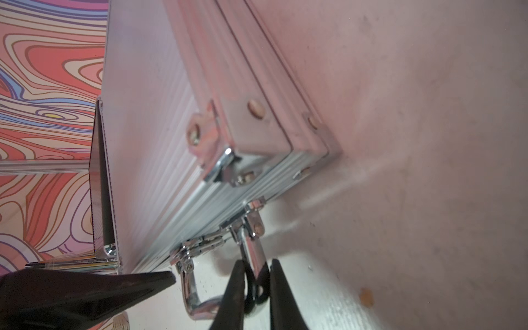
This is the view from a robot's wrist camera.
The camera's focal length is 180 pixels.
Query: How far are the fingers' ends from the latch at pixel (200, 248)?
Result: about 1.9 inches
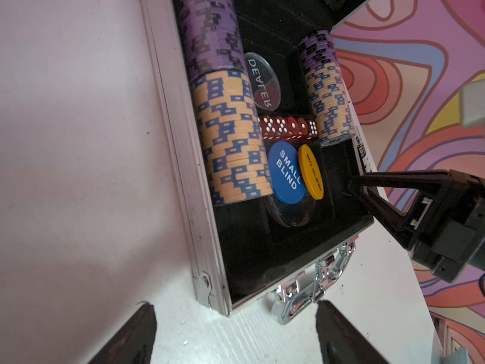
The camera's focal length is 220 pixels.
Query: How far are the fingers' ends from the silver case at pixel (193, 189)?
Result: about 2.4 inches
